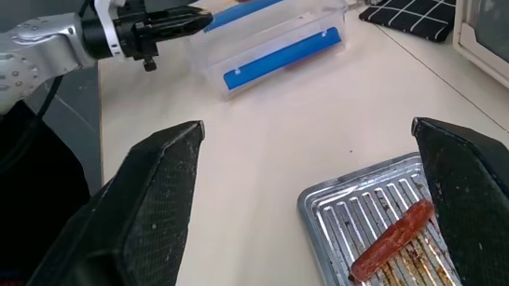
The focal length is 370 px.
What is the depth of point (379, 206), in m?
0.33
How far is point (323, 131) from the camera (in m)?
0.41
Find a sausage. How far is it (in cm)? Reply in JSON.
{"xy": [403, 231], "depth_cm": 29.1}
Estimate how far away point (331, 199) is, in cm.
33.5
